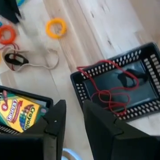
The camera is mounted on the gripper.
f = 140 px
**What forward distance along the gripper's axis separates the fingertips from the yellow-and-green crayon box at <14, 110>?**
Roughly 17.7 cm.

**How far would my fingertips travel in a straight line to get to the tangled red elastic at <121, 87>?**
Roughly 21.5 cm.

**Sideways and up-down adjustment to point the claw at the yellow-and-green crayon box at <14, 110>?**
11.3 cm to the left, 11.8 cm down.

